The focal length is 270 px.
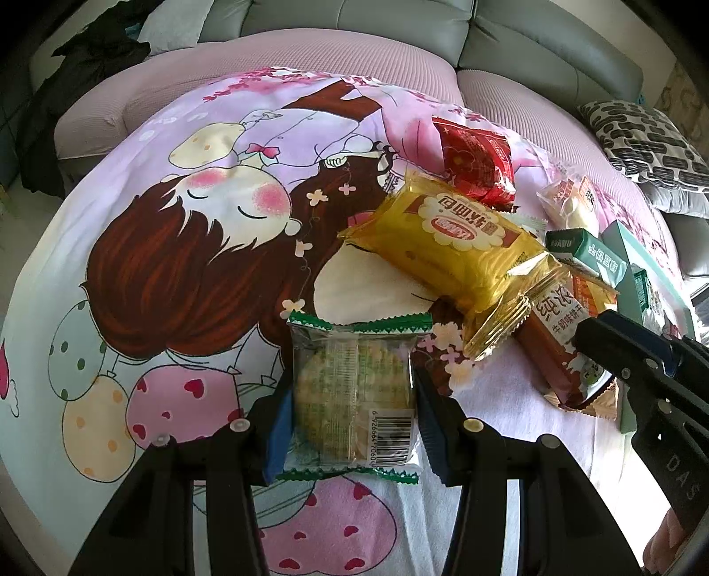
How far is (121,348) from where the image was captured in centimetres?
10.3

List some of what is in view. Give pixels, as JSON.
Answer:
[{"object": "clear green-edged cracker packet", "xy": [352, 390]}]

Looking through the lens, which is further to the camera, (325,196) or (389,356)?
(325,196)

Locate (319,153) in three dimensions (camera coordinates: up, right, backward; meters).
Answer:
(0.112, -0.025, -0.178)

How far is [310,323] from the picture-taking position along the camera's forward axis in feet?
0.360

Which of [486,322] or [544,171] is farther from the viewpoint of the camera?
[544,171]

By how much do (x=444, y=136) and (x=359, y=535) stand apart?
0.247 m

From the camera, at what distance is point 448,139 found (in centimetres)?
16.3

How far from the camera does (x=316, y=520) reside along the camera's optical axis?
0.300 feet

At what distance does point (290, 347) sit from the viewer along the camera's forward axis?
0.124 meters

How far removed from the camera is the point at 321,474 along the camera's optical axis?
0.095 m

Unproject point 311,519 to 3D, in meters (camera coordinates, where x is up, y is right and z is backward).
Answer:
(-0.095, -0.018, -0.091)

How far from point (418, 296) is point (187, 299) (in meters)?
0.123

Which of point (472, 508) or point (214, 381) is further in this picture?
point (214, 381)

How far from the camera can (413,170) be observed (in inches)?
7.44

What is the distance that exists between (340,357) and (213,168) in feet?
0.536

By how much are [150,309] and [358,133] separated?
0.200 meters

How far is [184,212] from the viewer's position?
14.3 cm
